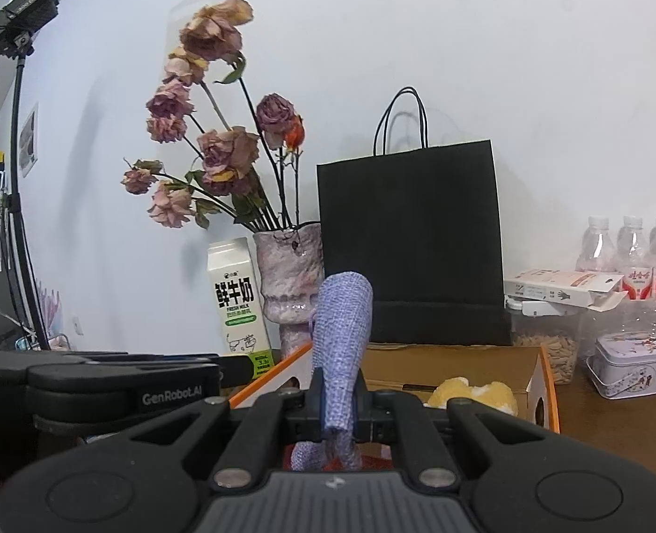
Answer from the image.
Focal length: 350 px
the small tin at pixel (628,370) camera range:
11.8 in
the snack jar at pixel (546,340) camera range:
15.2 in
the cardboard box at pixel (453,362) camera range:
16.8 in
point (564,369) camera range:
14.8 in
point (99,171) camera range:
37.0 in
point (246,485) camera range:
2.0 in
